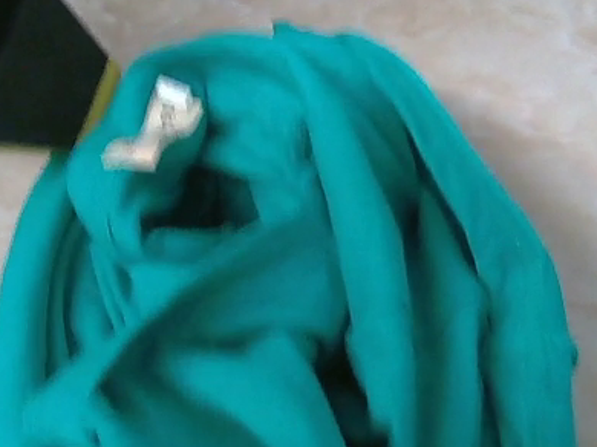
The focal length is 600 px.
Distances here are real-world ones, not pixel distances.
**So how far is the point at <9, 187> from the point at <473, 238>? A rough figure will do. Say it as you would aloud.**
Twenty-seven centimetres

**So how far is the point at <144, 175> from the point at <389, 22>? A rough figure will do. Say it as you would aloud.**
Twenty centimetres

**So how far is the point at <55, 140> from the point at <576, 279>? A rough figure will do. Say it as you would aloud.**
Nineteen centimetres

